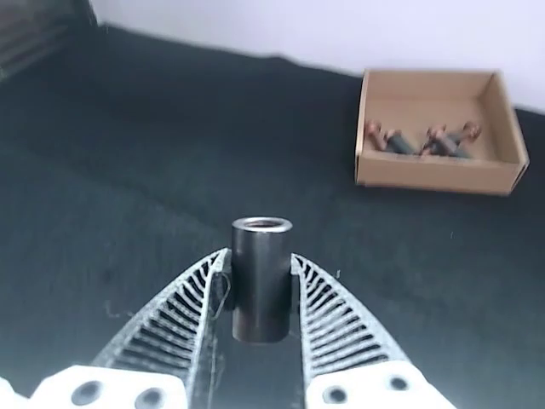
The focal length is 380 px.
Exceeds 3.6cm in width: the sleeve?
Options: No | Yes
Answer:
No
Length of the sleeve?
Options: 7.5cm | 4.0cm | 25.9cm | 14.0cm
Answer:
4.0cm
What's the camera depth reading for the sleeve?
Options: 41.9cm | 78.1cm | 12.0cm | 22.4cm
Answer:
12.0cm
